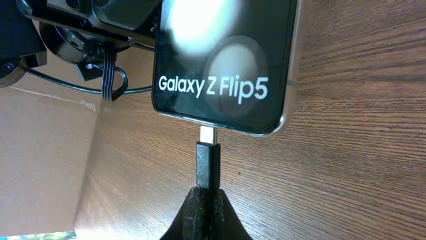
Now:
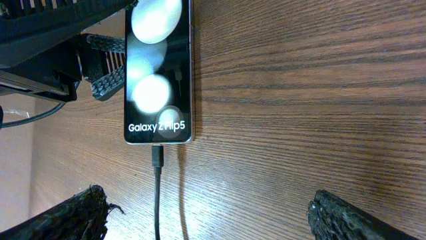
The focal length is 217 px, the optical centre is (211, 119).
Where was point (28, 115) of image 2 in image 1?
[95, 108]
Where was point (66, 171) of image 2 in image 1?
[132, 164]
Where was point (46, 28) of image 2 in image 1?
moved
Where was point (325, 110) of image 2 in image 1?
out of view
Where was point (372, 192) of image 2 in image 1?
out of view
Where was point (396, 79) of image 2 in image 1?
out of view
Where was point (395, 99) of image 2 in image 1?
out of view
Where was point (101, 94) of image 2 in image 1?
moved
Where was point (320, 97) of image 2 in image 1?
out of view
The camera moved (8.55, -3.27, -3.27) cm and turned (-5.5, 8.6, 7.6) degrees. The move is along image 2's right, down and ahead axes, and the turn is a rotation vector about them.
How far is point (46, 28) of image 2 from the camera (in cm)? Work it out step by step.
Same point in image 1: it moved, so can't triangulate
Depth ≈ 11.2 cm
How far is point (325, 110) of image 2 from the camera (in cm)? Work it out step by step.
Same point in image 1: out of view, so can't triangulate
Depth ≈ 11.4 cm
